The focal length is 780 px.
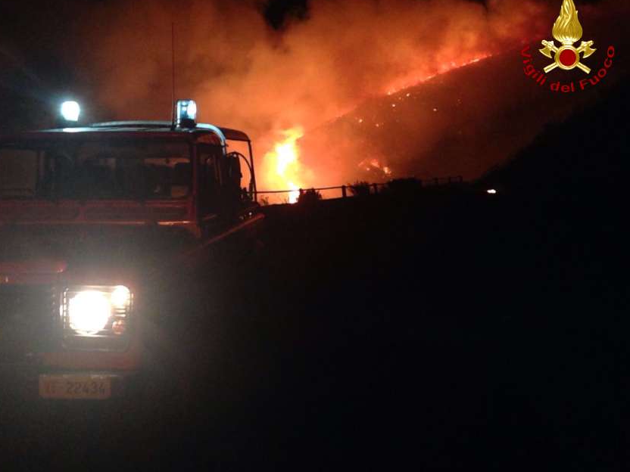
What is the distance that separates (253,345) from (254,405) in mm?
1423

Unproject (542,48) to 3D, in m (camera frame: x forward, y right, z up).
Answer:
(53.61, 15.64, 12.89)

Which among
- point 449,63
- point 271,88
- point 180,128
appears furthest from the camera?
point 449,63

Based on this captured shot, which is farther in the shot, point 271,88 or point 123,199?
point 271,88

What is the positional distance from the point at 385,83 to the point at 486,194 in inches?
943

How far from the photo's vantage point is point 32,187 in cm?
663

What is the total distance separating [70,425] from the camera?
4.15 meters

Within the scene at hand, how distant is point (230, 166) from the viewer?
676cm

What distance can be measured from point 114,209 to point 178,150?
72cm

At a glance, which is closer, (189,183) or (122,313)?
(122,313)

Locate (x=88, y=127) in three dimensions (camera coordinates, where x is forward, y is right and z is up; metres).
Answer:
(7.10, -2.09, 1.00)

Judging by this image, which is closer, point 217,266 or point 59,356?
point 59,356

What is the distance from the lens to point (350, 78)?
43.7 meters

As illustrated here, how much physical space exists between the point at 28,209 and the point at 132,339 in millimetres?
2538

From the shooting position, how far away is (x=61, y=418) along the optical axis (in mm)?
4068

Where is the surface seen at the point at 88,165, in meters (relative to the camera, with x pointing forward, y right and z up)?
(6.42, -1.89, 0.59)

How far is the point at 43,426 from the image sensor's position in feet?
13.4

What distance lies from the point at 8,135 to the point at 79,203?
914 millimetres

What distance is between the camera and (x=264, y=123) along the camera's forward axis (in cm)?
3700

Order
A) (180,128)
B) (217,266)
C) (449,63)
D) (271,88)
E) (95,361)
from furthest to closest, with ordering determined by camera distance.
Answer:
1. (449,63)
2. (271,88)
3. (180,128)
4. (217,266)
5. (95,361)

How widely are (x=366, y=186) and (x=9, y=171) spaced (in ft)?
81.3

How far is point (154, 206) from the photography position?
19.7 feet

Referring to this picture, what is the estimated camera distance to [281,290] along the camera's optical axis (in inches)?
422
